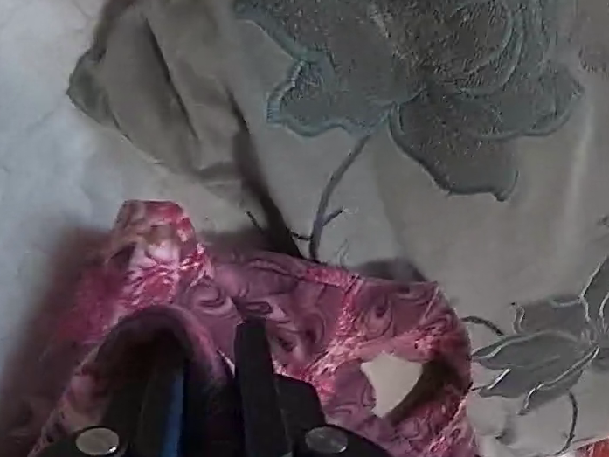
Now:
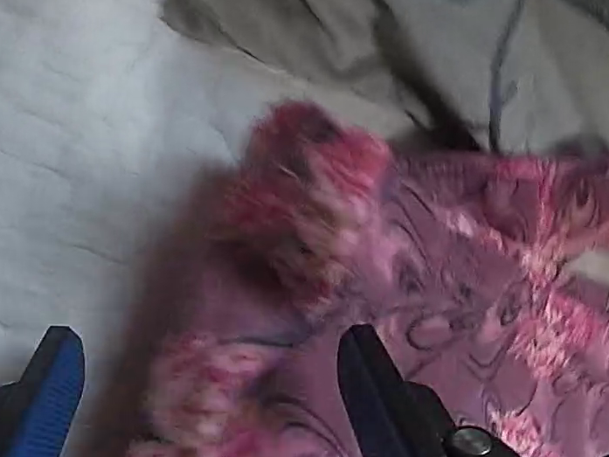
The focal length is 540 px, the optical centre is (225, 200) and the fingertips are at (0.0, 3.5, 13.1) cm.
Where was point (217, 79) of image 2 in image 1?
[97, 154]
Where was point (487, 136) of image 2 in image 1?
[307, 246]
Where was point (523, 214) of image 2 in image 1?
[326, 314]
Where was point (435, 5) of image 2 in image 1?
[284, 135]
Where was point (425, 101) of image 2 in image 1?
[265, 208]
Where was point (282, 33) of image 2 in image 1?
[159, 130]
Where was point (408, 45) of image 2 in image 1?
[257, 161]
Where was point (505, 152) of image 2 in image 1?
[321, 262]
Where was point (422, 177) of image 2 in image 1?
[244, 270]
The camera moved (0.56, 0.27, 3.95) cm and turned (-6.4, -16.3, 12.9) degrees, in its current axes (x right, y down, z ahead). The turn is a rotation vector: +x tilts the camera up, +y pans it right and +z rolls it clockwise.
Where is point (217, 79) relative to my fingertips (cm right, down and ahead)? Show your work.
In image 1: (97, 154)
Lens distortion: too large to triangulate
Depth ≈ 15.8 cm
Right of the camera = (x - centre x) * depth / focal length = (217 - 225) * 15.8 / 540 = -0.2 cm
Down from the camera = (y - centre y) * depth / focal length = (79 - 200) * 15.8 / 540 = -3.5 cm
Offset = (right, down, depth) - fingertips = (-0.2, -3.5, 15.8) - (0.0, 3.5, 13.1) = (-0.2, -7.0, 2.7) cm
Between the fingers? no
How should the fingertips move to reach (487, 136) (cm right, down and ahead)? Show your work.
In image 1: (307, 246)
Lens distortion: too large to triangulate
Depth ≈ 18.8 cm
Right of the camera ≈ 10.0 cm
Down from the camera ≈ -2.4 cm
Offset = (right, down, depth) - fingertips = (10.0, -2.4, 18.8) - (0.0, 3.5, 13.1) = (10.0, -5.9, 5.7) cm
Between the fingers? no
